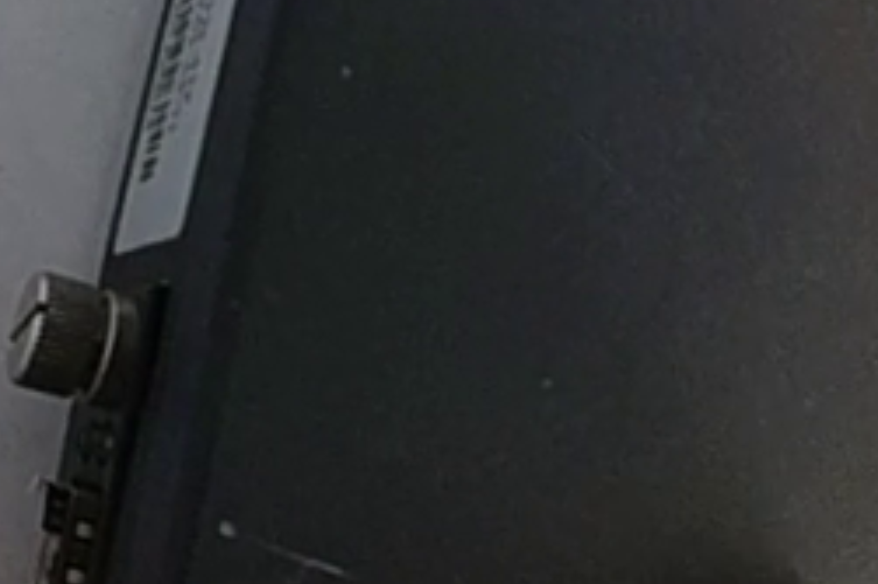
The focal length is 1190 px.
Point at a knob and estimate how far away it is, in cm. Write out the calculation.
Location: (71, 340)
Opposite edges: (16, 322), (132, 361)
Apparent size = sqrt((132 - 16)**2 + (361 - 322)**2) = 122 px
True size ~ 1.0 cm
Depth = focal length * true size / apparent size = 1190 * 1.0 / 122 = 9.8 cm
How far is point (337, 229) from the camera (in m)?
0.085
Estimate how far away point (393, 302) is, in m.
0.085
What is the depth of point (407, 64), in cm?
9.0
